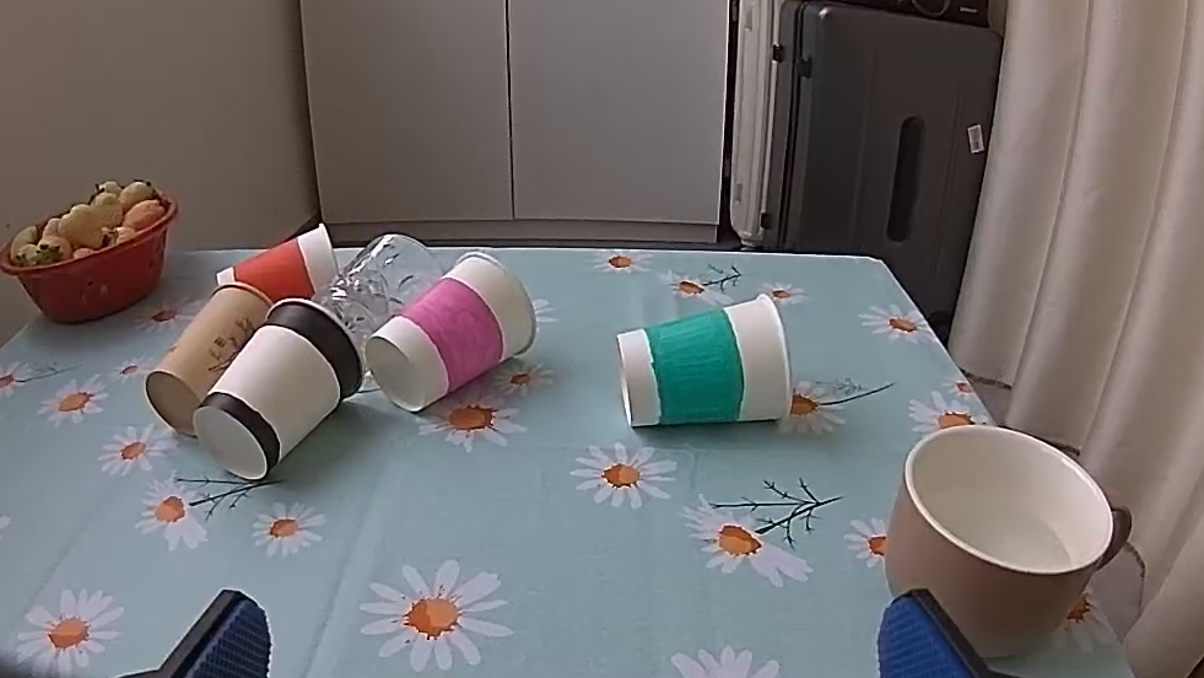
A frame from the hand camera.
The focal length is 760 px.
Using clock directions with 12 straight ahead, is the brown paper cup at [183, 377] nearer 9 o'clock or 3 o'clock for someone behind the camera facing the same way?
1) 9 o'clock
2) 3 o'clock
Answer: 1)
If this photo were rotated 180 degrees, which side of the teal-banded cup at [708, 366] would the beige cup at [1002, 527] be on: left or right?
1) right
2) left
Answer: 2)
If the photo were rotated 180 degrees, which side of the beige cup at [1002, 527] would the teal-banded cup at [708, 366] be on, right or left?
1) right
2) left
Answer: 1)
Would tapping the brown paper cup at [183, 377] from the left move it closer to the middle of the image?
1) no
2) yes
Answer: 2)
